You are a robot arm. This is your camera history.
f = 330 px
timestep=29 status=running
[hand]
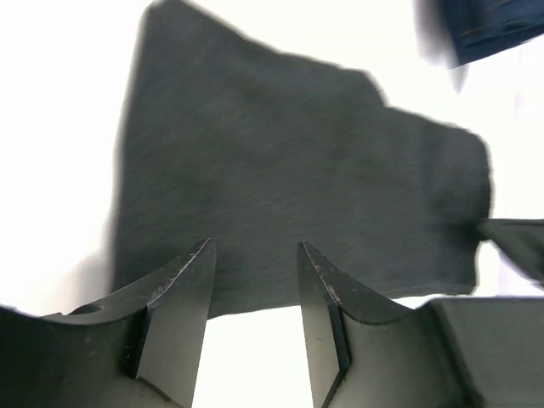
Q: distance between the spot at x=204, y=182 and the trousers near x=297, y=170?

8.1 cm.

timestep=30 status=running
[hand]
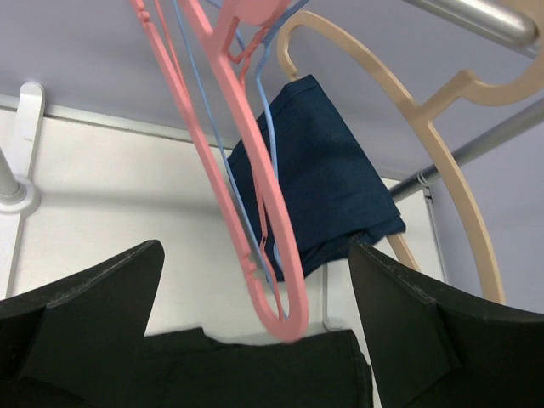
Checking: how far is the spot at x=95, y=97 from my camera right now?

54.4 cm.

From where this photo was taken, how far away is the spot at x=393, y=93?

32.3 cm.

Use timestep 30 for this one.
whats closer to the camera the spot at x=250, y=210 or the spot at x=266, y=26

The spot at x=266, y=26.

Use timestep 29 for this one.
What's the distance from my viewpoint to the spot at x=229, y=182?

21.0 cm.

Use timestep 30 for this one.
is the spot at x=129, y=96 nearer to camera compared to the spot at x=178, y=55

No.

